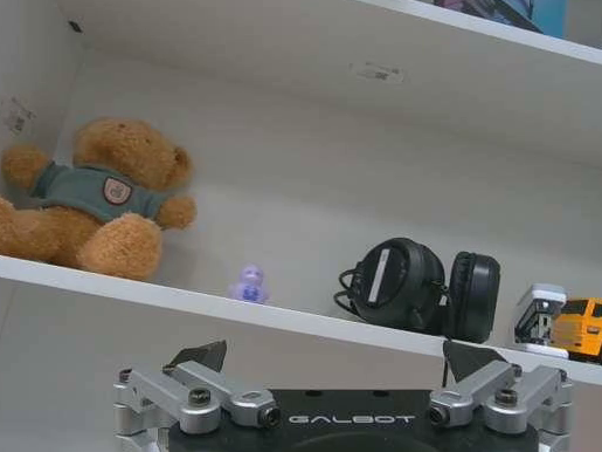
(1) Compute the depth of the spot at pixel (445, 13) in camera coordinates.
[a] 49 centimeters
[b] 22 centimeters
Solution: a
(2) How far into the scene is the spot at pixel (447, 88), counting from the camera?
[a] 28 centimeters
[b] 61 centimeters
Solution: b
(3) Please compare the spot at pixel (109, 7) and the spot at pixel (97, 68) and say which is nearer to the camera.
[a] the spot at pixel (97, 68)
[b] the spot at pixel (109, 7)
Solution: b
